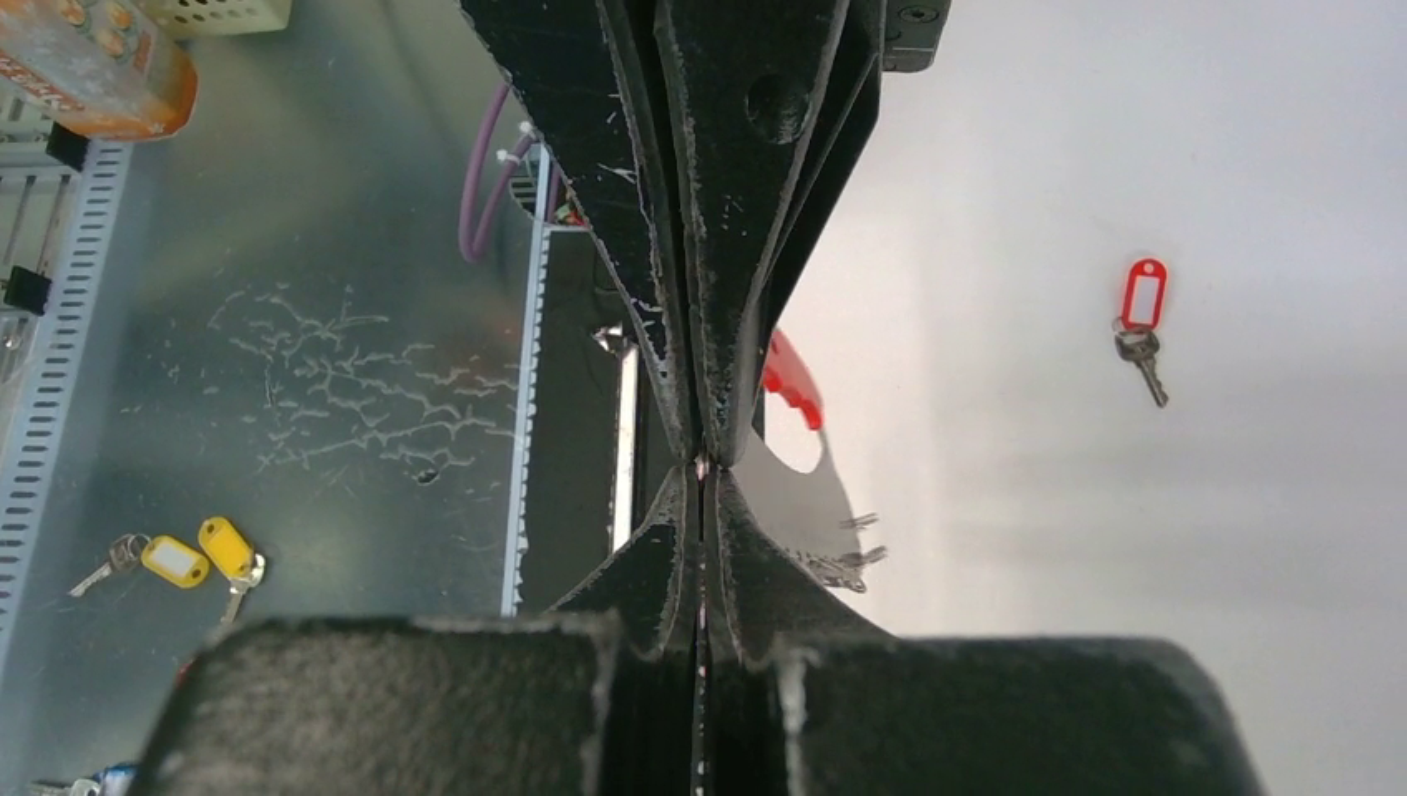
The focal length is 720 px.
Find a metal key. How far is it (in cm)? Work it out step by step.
Pixel: (125, 554)
Endpoints: (84, 594), (143, 535)
Size in pixels = sqrt((143 - 84)**2 + (594 - 535)**2) = 83 px
Real size ~ 5.2 cm
Distance from the camera = focal length * real size / size in pixels = 720 * 5.2 / 83 = 45.1 cm
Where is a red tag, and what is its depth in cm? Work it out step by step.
Pixel: (1145, 289)
Endpoints: (1138, 326), (1151, 259)
Size in pixels = sqrt((1151 - 1138)**2 + (326 - 259)**2) = 68 px
Real size ~ 4.4 cm
Distance from the camera = focal length * real size / size in pixels = 720 * 4.4 / 68 = 46.6 cm
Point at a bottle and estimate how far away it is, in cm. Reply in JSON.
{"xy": [90, 57], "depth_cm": 47.7}
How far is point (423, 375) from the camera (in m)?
0.49
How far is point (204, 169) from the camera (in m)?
0.55
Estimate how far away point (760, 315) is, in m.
0.13
